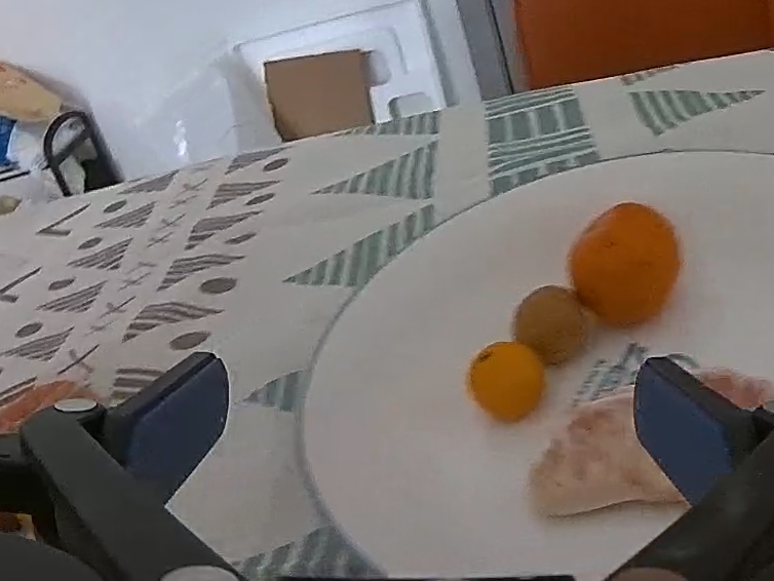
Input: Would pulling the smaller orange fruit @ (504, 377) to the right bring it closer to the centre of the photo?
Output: no
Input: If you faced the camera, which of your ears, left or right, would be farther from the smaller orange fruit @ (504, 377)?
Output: right
